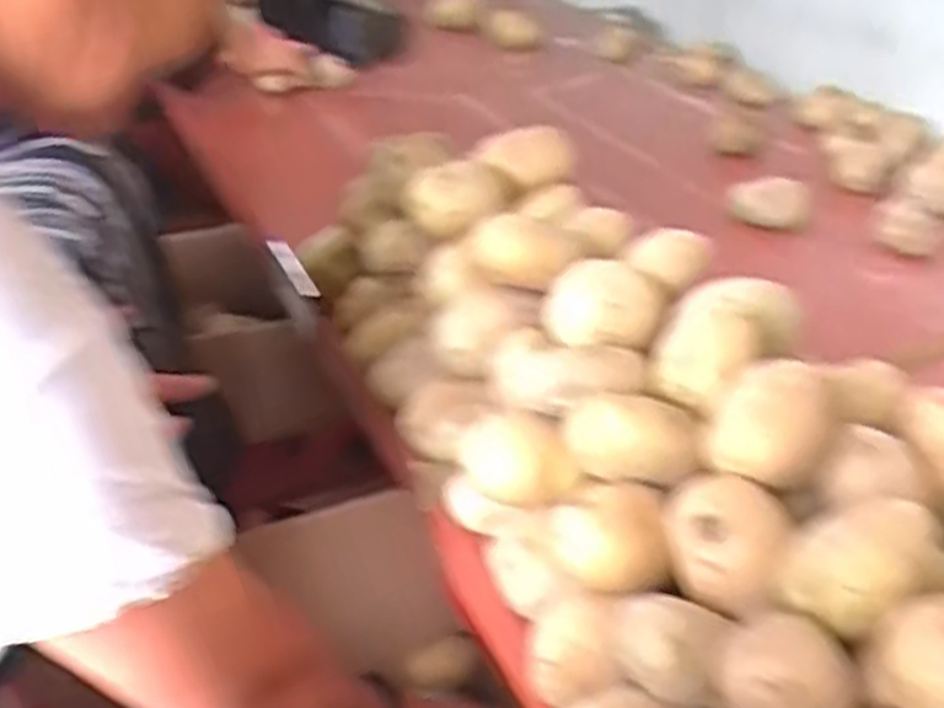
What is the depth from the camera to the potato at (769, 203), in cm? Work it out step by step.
Edge pixels: (727, 199), (812, 205)
Real size across the view ≈ 8.1 cm
Apparent size = √((812 - 727)² + (205 - 199)²) = 85 px
Focal length ≈ 970 px
Depth = focal length × real size / apparent size = 970 × 8.1 / 85 = 92.4 cm
